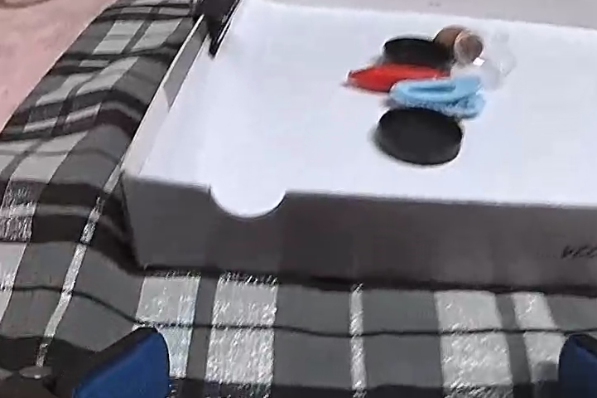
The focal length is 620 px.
From the black round cap near [411, 134] to the white shallow box near [254, 168]: what is the 3D move in camera-relative left/right, up/down and forward/back? (Unit: inches) Use signs: + is right and down and forward. Return JSON. Answer: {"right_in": -2.3, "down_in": 0.5, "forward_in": -0.6}
Would the robot find the black round cap near [411, 134] too wide for its fingers, which open to 2 inches? Return JSON. Answer: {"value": false}
